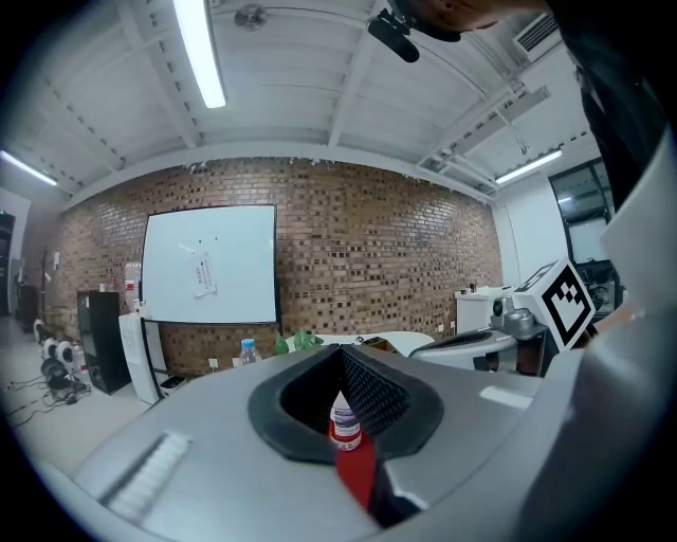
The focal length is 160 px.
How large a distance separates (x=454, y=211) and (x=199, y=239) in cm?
320.2

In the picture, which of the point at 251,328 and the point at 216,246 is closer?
the point at 216,246

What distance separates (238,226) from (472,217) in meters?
3.408

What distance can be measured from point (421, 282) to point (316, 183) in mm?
1657

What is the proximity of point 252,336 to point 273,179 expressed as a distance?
1.574m

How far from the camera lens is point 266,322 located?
106.5 centimetres

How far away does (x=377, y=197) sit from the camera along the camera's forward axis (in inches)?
69.41

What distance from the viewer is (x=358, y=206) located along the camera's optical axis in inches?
66.27

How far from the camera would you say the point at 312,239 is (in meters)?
1.520

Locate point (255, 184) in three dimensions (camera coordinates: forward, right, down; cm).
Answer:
(142.7, -85.1, -86.7)

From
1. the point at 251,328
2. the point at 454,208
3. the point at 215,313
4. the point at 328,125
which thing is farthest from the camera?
the point at 454,208

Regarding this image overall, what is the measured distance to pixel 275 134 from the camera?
61.51 inches

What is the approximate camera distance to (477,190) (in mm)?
2591

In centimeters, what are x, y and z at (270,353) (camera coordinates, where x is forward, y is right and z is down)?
(132.7, -63.4, 79.0)

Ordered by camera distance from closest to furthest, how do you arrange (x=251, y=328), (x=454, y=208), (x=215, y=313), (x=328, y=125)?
(x=215, y=313), (x=251, y=328), (x=328, y=125), (x=454, y=208)

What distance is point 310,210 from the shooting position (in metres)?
1.546

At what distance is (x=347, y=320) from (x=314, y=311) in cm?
33.6

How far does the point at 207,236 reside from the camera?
100.4 cm

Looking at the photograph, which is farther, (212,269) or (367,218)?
(367,218)

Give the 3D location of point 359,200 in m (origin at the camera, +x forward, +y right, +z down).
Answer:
(1.695, 0.235, -0.764)

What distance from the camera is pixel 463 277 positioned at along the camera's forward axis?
203.4 cm

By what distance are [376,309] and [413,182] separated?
5.875 feet

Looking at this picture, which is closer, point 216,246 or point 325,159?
point 216,246
